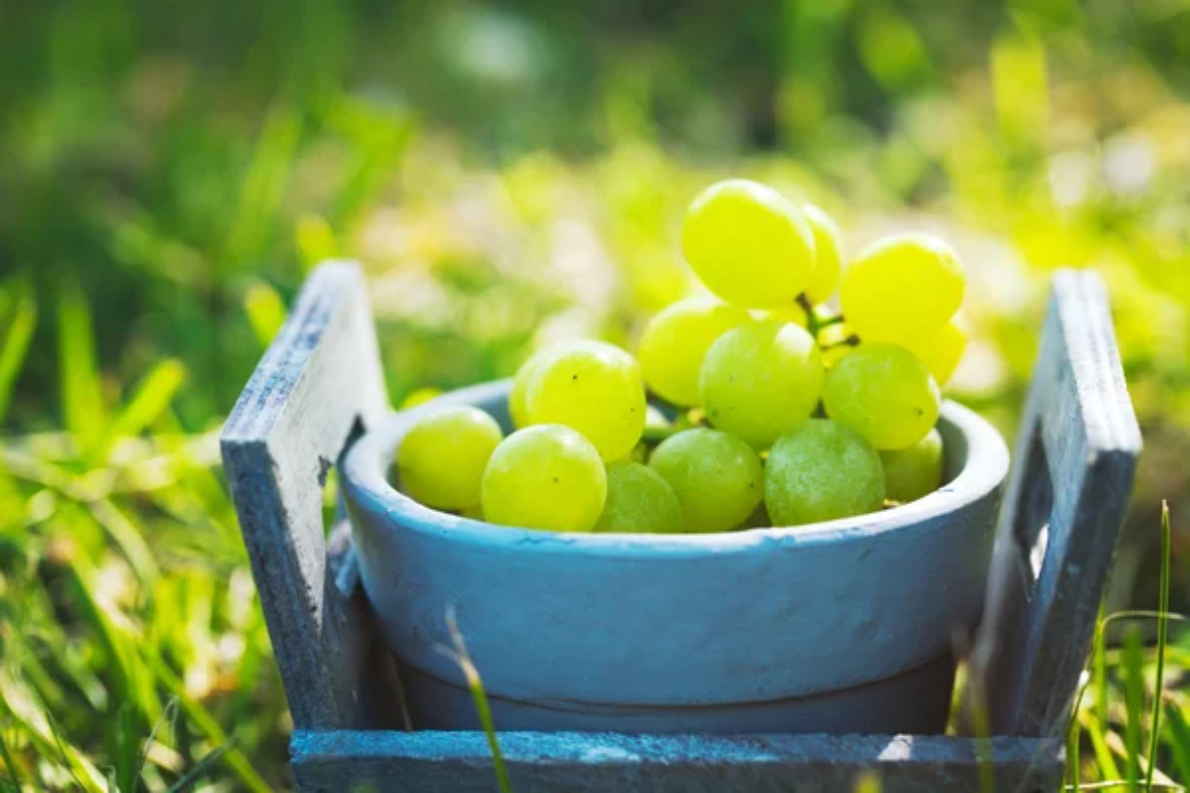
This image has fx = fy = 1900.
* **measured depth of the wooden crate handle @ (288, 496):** 28.8 cm
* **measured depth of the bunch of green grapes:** 31.4 cm
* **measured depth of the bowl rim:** 28.6 cm
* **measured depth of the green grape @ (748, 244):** 31.6 cm
